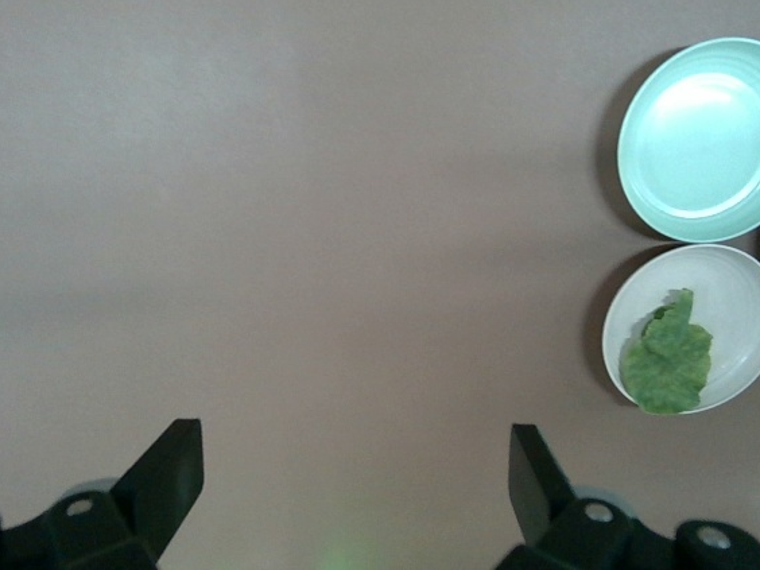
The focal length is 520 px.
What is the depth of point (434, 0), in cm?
49.2
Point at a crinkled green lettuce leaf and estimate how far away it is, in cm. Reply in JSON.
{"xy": [665, 367], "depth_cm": 58.3}
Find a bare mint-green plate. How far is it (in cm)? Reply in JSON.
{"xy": [718, 128], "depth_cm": 52.7}
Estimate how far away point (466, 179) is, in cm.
53.5
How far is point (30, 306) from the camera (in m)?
0.55
